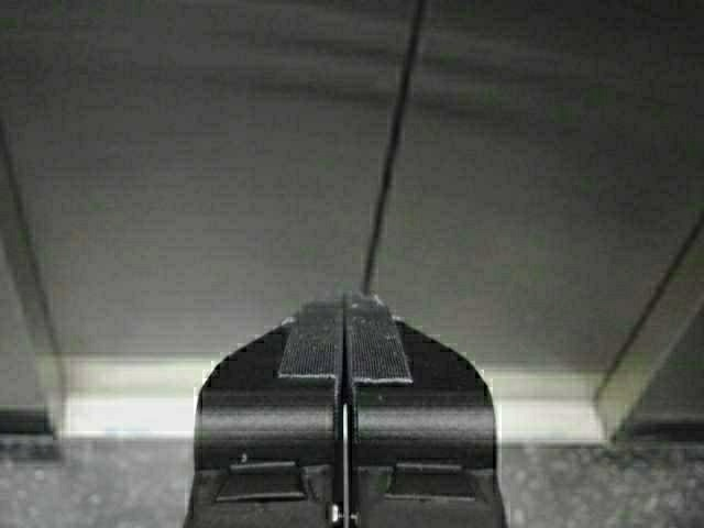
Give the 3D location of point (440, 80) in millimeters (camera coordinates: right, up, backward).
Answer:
(85, 199, -714)

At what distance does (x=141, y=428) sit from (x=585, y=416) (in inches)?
27.19

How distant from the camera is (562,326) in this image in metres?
1.01

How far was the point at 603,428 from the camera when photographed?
1149 mm

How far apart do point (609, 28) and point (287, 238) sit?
403mm

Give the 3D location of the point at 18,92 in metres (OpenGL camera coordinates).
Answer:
(-0.315, 0.181, -0.690)

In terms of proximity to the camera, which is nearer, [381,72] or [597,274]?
[381,72]

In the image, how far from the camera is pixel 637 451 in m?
1.16

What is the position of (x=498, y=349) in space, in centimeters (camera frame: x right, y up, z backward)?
(20.5, -9.0, -103.6)

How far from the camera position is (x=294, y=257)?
2.875ft

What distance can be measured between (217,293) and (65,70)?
0.33 meters

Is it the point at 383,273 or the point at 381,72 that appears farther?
the point at 383,273

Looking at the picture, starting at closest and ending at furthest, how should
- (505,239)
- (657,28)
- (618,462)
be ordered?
1. (657,28)
2. (505,239)
3. (618,462)

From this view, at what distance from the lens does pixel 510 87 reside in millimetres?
725

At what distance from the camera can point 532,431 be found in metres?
1.16

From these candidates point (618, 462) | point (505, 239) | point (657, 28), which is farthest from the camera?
point (618, 462)

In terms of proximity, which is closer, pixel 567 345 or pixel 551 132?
pixel 551 132

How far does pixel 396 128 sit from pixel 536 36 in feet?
0.52

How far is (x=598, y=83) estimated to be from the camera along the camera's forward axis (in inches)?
28.65

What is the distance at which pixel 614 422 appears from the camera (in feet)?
3.67

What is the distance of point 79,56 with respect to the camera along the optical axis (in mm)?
668

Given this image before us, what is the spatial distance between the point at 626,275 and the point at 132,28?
25.78 inches

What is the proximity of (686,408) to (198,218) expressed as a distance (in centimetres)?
76.0
